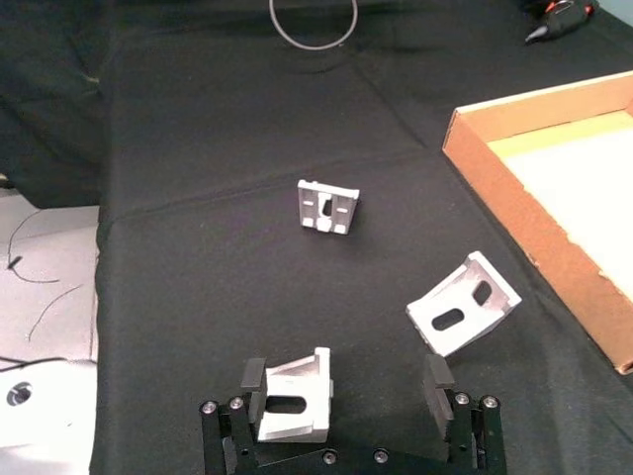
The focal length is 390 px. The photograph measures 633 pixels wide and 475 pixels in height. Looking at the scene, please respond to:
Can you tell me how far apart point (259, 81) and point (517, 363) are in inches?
12.59

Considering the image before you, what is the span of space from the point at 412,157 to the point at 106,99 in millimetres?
288

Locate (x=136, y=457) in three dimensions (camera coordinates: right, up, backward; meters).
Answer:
(-0.087, -0.107, -0.188)

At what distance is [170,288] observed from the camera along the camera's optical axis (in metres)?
0.243

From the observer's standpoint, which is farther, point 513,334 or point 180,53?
point 180,53

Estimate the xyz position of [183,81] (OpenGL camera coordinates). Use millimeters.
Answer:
(-127, 151, -372)

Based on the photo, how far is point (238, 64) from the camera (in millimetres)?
391

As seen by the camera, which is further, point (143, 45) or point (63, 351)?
point (63, 351)

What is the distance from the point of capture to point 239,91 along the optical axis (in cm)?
36.5

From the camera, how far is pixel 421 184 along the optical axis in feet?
0.985

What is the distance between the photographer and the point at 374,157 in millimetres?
317

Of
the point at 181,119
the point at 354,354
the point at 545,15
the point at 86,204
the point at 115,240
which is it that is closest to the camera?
the point at 354,354

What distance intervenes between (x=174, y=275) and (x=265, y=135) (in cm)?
14.6

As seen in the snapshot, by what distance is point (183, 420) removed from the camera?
199 mm

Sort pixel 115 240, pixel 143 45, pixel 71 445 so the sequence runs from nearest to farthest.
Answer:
pixel 115 240 < pixel 143 45 < pixel 71 445

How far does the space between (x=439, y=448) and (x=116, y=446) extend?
16.1 centimetres

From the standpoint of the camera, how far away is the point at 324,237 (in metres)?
0.269

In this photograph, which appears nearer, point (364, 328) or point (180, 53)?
point (364, 328)

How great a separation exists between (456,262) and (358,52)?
0.266 m

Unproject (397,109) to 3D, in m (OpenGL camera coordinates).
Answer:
(0.074, 0.118, -0.356)

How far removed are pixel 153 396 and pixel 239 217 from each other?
0.127m

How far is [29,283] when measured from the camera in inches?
40.91

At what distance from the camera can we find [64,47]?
0.816m
